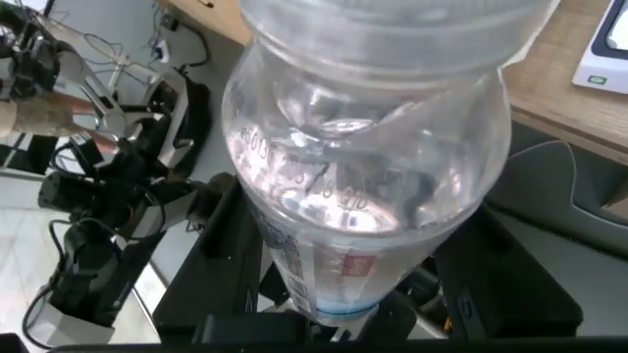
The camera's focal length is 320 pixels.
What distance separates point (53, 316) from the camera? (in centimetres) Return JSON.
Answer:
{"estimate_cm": 50.1}
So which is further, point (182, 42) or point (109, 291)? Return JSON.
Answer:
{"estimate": "point (182, 42)"}
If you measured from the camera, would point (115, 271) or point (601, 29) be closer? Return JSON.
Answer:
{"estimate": "point (601, 29)"}
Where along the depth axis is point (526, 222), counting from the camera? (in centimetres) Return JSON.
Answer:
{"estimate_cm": 96.2}
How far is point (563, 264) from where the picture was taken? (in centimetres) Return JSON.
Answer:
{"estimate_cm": 89.8}
